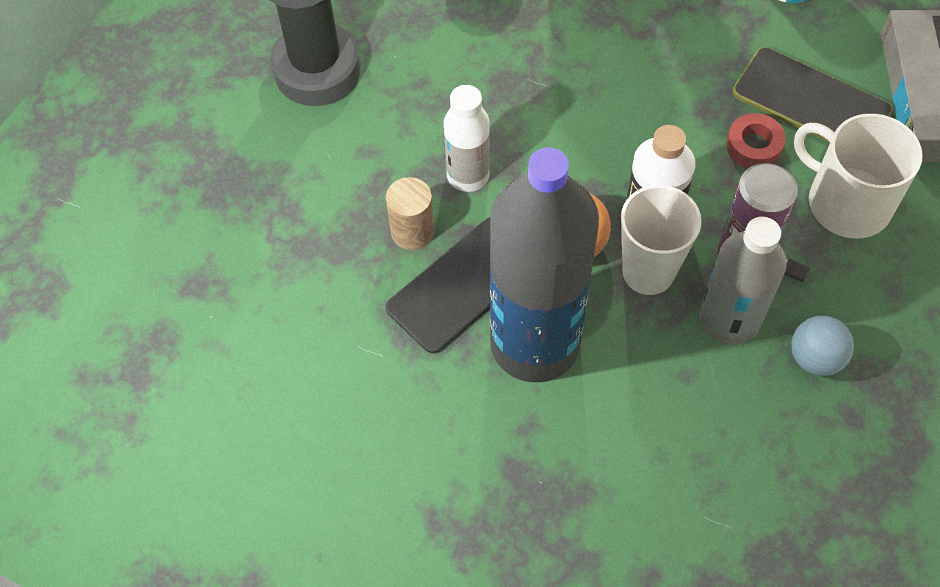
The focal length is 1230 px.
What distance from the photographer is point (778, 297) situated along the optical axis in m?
1.214

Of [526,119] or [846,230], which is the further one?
[526,119]

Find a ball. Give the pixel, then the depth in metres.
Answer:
(822, 345), 1.131 metres

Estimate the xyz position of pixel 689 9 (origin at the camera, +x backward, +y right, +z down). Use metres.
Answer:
(-1.385, 0.248, -0.321)

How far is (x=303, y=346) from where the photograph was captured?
119.7cm

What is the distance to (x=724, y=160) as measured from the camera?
1.290m

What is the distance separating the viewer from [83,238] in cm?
125.8

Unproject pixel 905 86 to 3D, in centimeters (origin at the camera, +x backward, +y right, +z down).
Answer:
(-128.2, 45.6, -21.7)

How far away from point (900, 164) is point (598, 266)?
1.043 ft

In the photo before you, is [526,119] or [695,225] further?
[526,119]

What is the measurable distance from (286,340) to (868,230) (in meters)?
0.590

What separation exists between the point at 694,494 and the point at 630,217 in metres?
0.266

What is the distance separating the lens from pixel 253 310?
3.992ft

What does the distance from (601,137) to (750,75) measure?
0.589ft

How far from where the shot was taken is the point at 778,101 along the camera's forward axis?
131.4 cm

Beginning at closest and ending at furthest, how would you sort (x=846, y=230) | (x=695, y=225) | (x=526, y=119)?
(x=695, y=225) → (x=846, y=230) → (x=526, y=119)

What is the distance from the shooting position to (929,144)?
49.45 inches

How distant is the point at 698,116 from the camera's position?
1317mm
